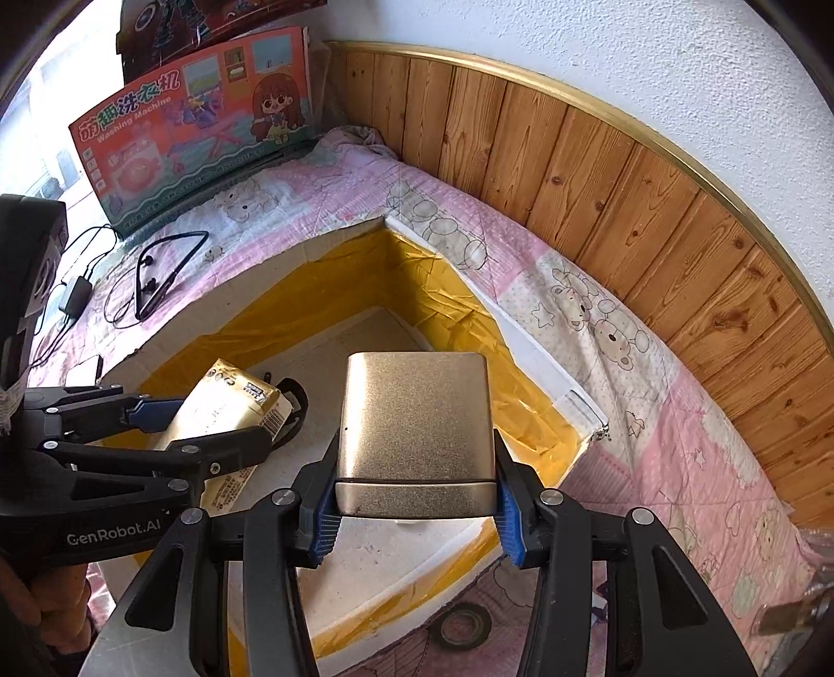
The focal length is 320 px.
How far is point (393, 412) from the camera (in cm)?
9.2
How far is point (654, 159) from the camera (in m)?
0.23
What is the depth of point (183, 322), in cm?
18.0
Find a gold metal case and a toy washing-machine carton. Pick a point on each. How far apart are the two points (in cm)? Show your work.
Gold metal case: pixel (415, 431), depth ≈ 8.9 cm
Toy washing-machine carton: pixel (192, 125), depth ≈ 36.3 cm
Difference in the image plane ≈ 60.1 cm
Depth difference = 36.3 − 8.9 = 27.4 cm
Straight-line distance = √(difference in the image plane² + depth difference²) = √(60.1² + 27.4²) = 66.1 cm
